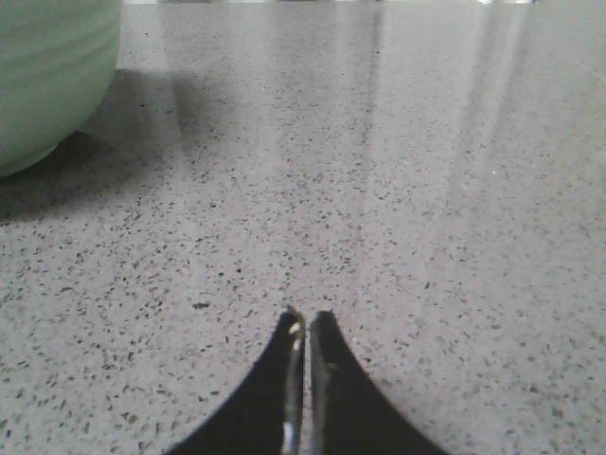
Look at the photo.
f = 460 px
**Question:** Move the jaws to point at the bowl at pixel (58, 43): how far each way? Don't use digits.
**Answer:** Left ten centimetres, up seven centimetres

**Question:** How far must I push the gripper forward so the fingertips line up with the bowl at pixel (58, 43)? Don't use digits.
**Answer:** Eleven centimetres

